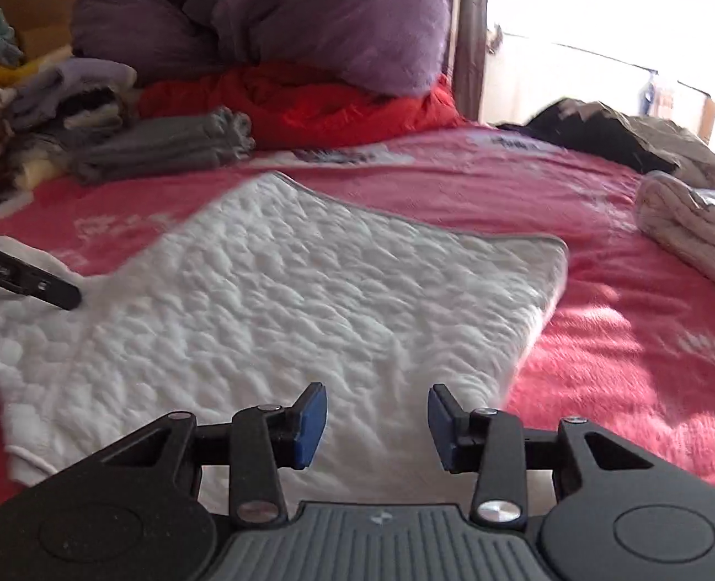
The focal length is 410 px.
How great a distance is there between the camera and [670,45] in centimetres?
203.3

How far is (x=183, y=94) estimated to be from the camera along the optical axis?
62.4cm

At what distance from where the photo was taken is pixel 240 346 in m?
0.22

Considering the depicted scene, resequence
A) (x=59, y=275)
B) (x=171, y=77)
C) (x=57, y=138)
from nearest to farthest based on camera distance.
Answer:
1. (x=59, y=275)
2. (x=57, y=138)
3. (x=171, y=77)

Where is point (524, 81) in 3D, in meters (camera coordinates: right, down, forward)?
(1.310, -1.673, 2.781)

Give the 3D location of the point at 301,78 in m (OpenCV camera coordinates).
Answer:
(-0.097, -0.353, 0.617)

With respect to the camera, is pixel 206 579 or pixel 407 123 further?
pixel 407 123

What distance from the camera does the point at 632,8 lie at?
2.07 meters

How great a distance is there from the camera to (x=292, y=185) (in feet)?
1.28

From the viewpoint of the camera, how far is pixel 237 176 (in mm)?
480

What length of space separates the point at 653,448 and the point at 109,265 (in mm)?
411

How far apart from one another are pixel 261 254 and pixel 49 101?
47.0cm

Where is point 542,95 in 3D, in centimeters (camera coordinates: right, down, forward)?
(144.9, -156.1, 276.0)

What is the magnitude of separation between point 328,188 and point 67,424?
0.36 metres

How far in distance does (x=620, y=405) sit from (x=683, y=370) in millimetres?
74

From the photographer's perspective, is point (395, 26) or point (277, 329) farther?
point (395, 26)

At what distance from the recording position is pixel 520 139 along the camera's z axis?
83.9 centimetres

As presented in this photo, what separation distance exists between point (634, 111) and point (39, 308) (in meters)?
3.58

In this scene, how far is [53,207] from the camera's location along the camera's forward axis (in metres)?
0.42

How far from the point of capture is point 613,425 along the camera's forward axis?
0.605 ft

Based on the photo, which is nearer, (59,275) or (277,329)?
(277,329)

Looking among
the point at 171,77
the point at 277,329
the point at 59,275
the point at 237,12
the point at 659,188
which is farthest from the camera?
the point at 171,77

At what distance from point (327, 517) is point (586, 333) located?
9.73 inches
